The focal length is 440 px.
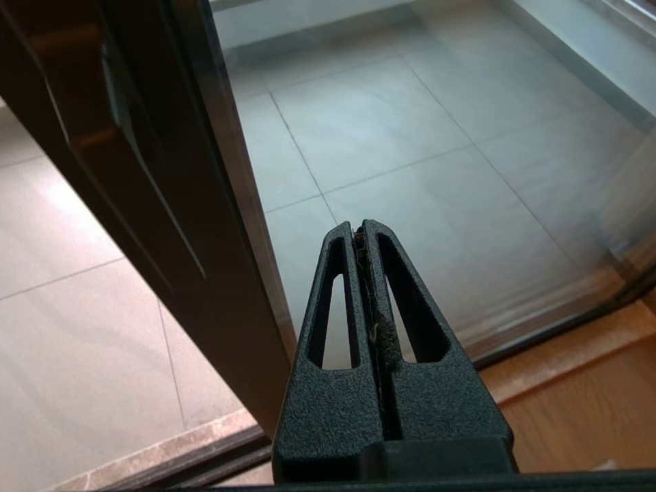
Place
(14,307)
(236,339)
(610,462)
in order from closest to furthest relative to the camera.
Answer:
(236,339) → (610,462) → (14,307)

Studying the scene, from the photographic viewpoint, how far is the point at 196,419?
1.127 metres

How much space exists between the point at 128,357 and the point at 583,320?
127.8cm

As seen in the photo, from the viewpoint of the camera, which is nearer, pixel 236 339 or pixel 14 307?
pixel 236 339

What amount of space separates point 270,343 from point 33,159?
5.071 ft

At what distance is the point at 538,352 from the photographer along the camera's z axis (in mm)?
1166

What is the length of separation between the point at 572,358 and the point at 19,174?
6.263ft

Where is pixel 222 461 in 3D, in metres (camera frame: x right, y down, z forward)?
(-0.257, 0.525, 1.056)

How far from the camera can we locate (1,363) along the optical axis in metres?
1.216

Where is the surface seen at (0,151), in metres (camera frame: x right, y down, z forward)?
(-1.242, -0.358, 1.643)

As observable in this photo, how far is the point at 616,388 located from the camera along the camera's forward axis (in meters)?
1.118

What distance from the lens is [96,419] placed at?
1.133 metres

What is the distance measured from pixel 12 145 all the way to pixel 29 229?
43.5 centimetres

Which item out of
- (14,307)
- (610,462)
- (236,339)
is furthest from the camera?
(14,307)

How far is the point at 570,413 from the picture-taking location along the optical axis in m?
1.097

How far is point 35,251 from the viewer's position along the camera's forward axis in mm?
1413

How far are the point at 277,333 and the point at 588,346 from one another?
39.32 inches

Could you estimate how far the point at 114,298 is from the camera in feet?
4.322

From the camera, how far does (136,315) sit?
50.73 inches

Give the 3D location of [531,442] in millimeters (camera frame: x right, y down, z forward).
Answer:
(496, 479, 1057)

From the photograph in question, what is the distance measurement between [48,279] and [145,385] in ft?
1.646

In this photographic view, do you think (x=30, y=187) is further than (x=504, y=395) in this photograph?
Yes
